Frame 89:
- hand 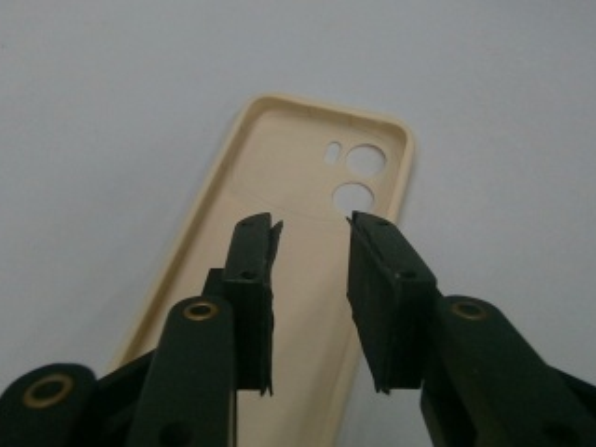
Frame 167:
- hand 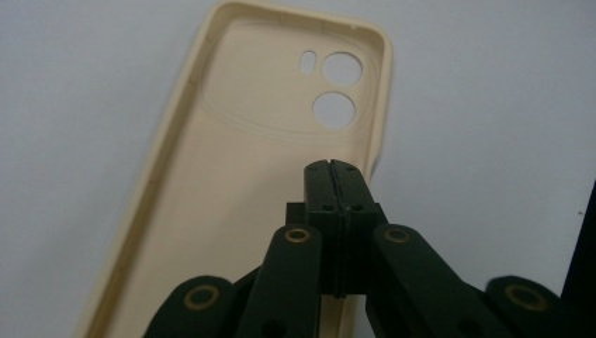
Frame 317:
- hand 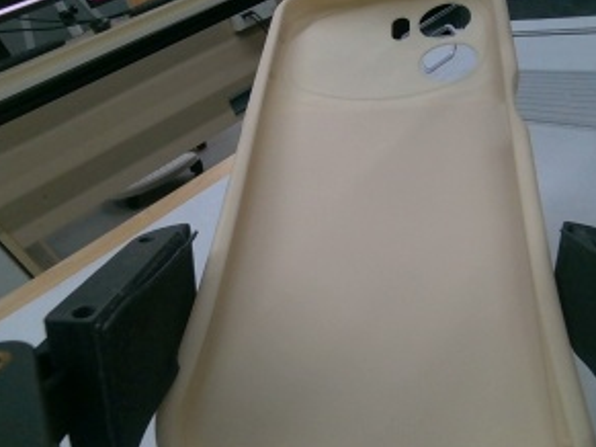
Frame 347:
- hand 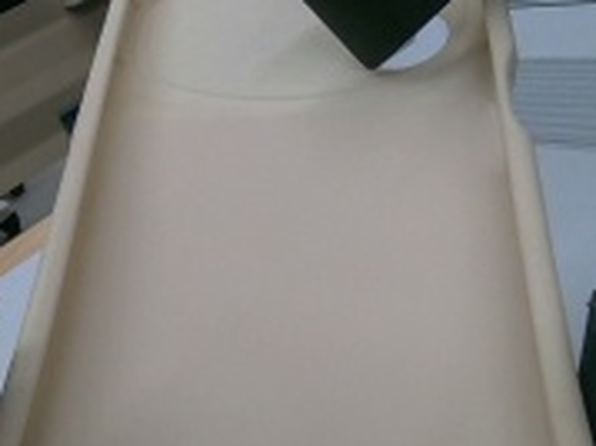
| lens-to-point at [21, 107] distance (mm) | 1462 |
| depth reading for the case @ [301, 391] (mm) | 97 |
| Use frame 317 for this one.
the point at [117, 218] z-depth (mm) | 2051 |
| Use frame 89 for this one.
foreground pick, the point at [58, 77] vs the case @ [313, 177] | case @ [313, 177] |
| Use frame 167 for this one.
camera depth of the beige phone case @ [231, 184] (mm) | 107 |
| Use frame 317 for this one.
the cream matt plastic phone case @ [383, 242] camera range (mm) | 103 |
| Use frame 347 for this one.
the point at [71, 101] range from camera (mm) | 1536 |
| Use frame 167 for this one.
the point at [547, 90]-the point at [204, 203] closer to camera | point at [204, 203] |
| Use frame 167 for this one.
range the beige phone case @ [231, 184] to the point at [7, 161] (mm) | 89 |
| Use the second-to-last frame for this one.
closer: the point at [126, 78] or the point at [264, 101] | point at [264, 101] |
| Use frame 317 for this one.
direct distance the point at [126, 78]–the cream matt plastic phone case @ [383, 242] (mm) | 1420 |
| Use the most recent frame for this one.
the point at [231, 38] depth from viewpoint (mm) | 166 |
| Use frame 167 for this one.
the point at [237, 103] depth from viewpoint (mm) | 120 |
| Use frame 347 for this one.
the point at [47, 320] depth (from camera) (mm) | 98 |
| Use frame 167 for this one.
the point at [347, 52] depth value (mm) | 130 |
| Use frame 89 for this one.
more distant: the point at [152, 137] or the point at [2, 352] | point at [152, 137] |
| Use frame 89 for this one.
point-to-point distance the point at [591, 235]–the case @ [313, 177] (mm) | 114 |
